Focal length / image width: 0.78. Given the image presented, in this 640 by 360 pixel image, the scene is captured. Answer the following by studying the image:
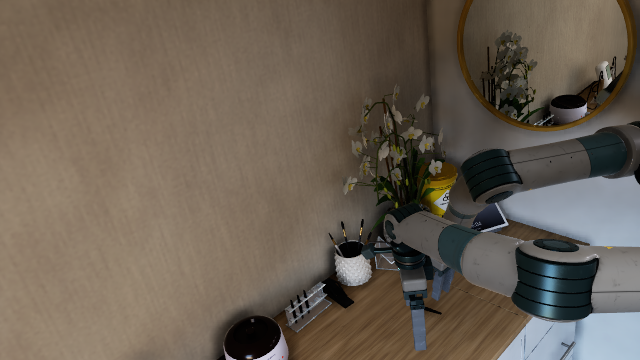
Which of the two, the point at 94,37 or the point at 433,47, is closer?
the point at 94,37

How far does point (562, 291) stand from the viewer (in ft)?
2.138

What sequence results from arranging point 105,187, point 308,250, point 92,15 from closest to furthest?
point 92,15 → point 105,187 → point 308,250

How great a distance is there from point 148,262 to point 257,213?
0.345 meters

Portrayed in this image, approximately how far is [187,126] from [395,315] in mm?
846

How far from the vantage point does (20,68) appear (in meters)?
0.978

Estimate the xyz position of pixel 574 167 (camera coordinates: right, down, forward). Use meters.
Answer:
(0.538, -0.026, 1.055)

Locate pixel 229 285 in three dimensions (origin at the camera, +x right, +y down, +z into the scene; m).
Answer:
(-0.266, 0.310, 1.470)

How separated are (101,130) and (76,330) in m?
0.479

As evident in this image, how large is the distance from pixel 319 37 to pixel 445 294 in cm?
89.4

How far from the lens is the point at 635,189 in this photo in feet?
5.014

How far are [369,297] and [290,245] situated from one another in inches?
12.37

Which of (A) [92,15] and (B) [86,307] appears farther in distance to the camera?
(B) [86,307]

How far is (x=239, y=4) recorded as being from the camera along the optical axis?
127.5 centimetres

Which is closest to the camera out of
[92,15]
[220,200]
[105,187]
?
[92,15]

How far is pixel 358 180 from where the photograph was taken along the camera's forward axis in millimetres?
1761

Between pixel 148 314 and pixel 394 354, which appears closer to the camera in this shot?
pixel 148 314

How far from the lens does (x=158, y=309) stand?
1322 millimetres

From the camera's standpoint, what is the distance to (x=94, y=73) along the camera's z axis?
42.28 inches

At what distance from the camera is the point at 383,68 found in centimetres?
171.2

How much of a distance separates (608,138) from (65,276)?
124.7 centimetres

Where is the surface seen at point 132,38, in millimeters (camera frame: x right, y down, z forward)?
(-417, -315, 1112)

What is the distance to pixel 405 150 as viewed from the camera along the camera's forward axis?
1.697 meters
